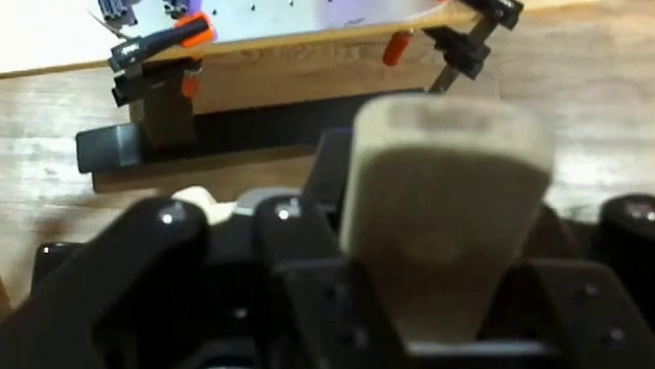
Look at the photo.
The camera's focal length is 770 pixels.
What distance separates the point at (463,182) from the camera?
About 10.9 centimetres.

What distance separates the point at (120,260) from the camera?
About 11.2 centimetres.

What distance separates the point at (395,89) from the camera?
About 164.7 centimetres.

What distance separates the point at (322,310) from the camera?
About 9.7 centimetres.

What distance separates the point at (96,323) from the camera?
About 10.2 centimetres.

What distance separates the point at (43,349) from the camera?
About 9.3 centimetres.

